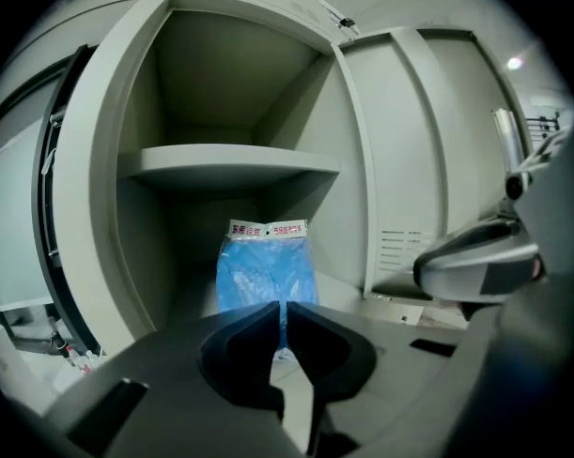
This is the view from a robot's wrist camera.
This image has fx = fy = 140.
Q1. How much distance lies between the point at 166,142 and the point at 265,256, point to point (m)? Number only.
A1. 0.487

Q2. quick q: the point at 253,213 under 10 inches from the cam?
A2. no

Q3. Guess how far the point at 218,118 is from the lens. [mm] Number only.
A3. 349

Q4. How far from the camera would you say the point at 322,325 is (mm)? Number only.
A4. 67

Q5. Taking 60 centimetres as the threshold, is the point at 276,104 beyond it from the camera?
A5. no

